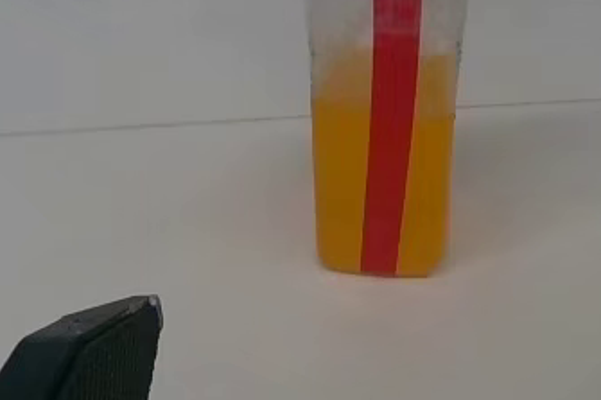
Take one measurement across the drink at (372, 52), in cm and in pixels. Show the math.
True size ~ 4.0 cm
Edges: (309, 52), (460, 52)
Apparent size = 460 - 309 = 151 px
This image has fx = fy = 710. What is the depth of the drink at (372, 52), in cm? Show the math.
Distance from the camera = focal length * true size / apparent size = 710 * 4.0 / 151 = 18.8 cm
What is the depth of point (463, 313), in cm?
21.3
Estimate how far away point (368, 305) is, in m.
0.215
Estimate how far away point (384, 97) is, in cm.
19.0
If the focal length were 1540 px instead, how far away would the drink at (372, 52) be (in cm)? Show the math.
Distance from the camera = focal length * true size / apparent size = 1540 * 4.0 / 151 = 40.8 cm
